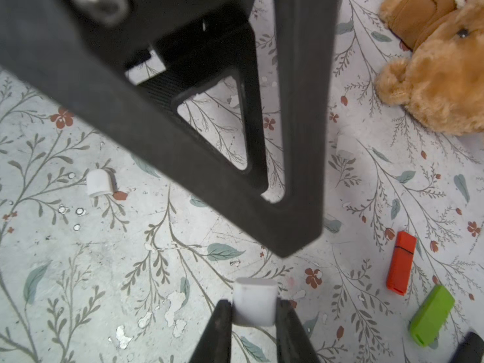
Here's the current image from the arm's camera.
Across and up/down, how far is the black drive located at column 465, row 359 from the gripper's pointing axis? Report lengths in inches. right 7.6 in, down 5.3 in
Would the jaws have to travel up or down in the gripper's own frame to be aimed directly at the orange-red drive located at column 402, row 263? down
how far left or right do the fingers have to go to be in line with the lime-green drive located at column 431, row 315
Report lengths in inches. right 6.5 in
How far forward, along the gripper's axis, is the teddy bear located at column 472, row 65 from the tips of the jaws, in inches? about 6.2 in
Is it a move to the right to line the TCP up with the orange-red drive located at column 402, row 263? yes
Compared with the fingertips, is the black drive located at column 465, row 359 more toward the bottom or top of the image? bottom
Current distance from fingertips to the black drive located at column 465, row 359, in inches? about 9.5 in
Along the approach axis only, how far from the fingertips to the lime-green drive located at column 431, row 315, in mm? about 72 mm
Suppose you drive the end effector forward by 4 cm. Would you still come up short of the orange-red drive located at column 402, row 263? yes
